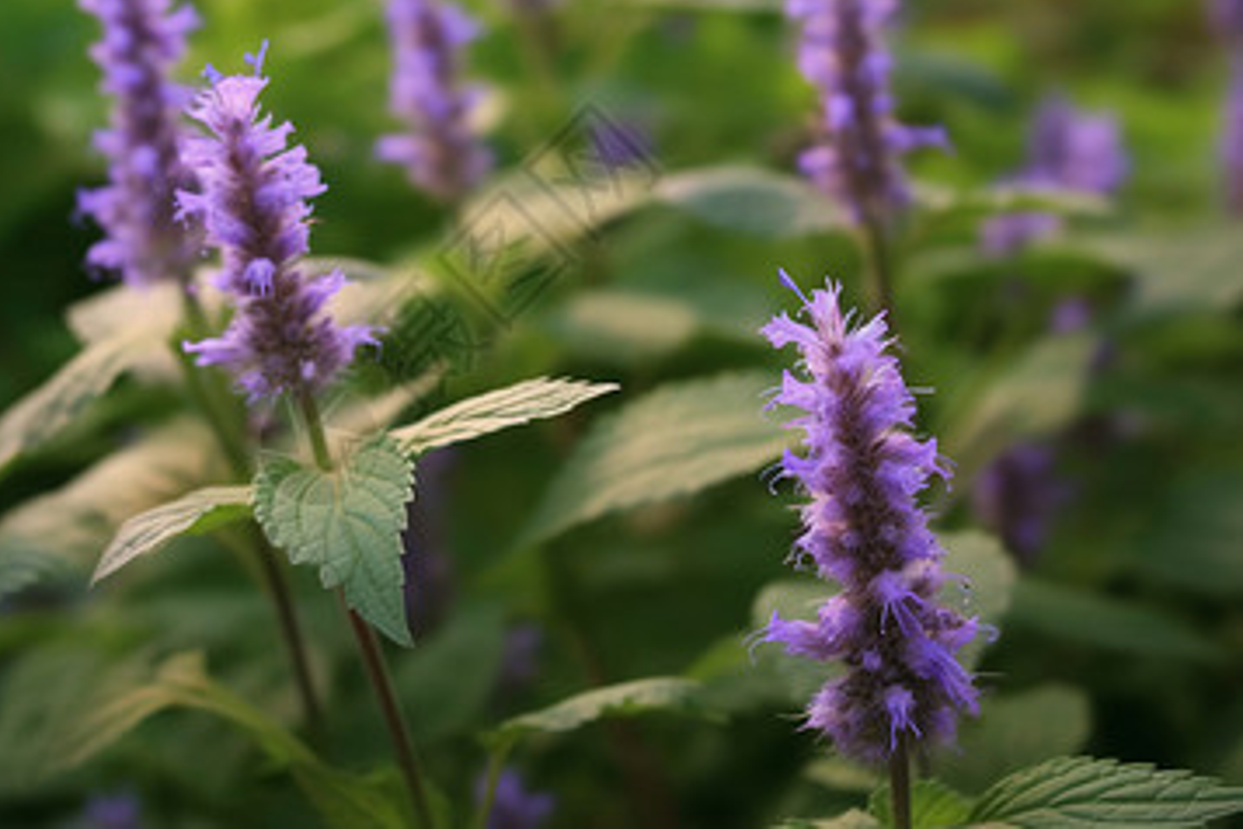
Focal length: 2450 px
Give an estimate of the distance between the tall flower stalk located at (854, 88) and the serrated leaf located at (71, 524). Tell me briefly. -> Roughly 7.2 inches.
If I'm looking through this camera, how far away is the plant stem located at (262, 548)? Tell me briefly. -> Approximately 18.9 inches.
